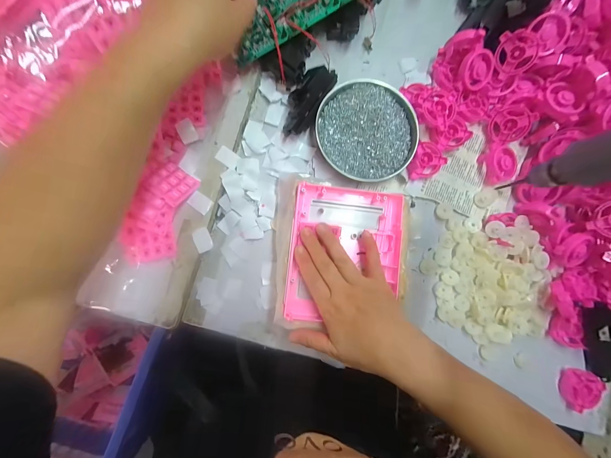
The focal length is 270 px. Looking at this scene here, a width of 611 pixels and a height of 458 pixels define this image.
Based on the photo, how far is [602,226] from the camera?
1.162ft

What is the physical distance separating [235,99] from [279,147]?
8.3 cm

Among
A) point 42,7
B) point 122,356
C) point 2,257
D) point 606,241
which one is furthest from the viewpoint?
point 122,356

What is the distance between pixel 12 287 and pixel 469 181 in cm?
49.4

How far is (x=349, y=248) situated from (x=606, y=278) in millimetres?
361

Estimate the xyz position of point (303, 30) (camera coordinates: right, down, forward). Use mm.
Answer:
(-3, -242, 333)

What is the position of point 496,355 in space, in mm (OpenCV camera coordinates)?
(262, 174, 374)

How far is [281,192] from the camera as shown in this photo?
0.348 metres

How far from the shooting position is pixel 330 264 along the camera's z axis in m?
0.315

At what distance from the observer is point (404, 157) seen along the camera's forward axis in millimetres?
370

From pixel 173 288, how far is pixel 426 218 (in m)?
0.347

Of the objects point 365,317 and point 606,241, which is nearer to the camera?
point 365,317

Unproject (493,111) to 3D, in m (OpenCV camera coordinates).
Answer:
(0.264, -0.165, 0.385)

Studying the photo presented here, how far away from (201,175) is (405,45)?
350 millimetres

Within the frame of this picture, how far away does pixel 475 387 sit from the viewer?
26.0cm

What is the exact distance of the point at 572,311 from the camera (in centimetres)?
37.3

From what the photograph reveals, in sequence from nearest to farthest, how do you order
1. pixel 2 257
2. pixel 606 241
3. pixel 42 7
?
1. pixel 2 257
2. pixel 42 7
3. pixel 606 241

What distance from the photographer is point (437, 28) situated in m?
0.407

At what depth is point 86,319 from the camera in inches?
33.99

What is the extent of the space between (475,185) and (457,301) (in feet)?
0.548

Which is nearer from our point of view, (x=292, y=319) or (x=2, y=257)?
(x=2, y=257)

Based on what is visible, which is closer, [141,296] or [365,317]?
[365,317]

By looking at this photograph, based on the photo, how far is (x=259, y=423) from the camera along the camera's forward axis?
37.0cm
